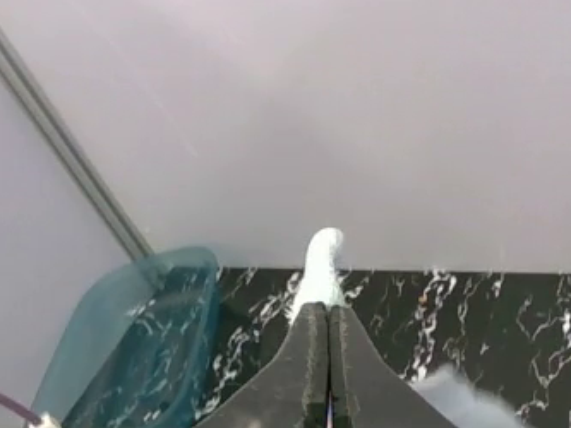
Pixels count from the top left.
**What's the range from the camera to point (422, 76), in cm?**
73.0 cm

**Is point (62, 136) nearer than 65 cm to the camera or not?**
no

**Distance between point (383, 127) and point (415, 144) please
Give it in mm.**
44 mm

